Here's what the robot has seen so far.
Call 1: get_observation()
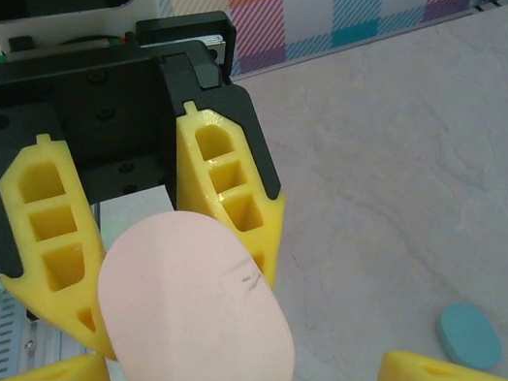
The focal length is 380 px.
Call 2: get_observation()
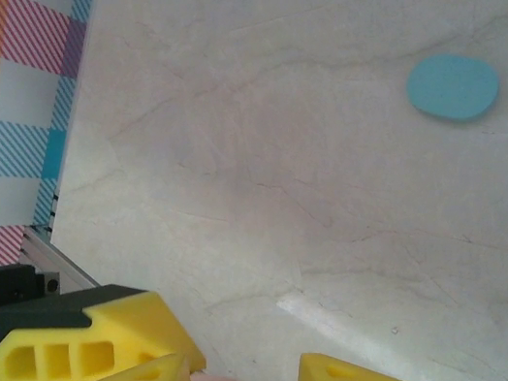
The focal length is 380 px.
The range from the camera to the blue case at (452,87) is 10 inches.
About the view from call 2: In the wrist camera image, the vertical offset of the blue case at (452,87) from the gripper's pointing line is 2 inches up.
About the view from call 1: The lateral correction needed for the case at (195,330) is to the left.
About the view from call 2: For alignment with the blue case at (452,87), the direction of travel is right.
